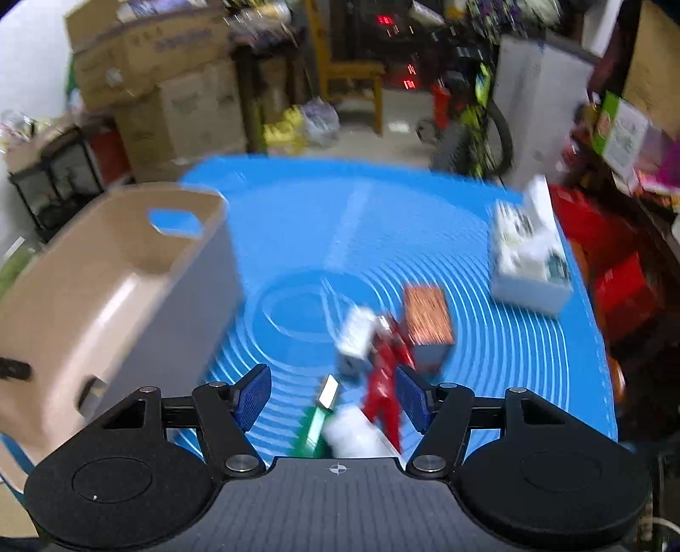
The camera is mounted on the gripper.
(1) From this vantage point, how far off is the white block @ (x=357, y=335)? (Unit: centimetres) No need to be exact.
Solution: Roughly 26 centimetres from the viewpoint.
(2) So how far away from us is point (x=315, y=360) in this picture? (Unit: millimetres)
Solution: Point (x=315, y=360) sits about 284 millimetres away.
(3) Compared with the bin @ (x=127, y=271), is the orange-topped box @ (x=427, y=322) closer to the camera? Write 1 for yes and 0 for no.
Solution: 1
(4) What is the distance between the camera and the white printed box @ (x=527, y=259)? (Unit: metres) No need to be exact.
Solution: About 0.27 metres from the camera.
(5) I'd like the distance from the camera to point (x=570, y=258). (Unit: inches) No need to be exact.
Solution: Close to 14 inches.
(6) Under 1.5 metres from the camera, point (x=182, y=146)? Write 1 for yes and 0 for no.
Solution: 1
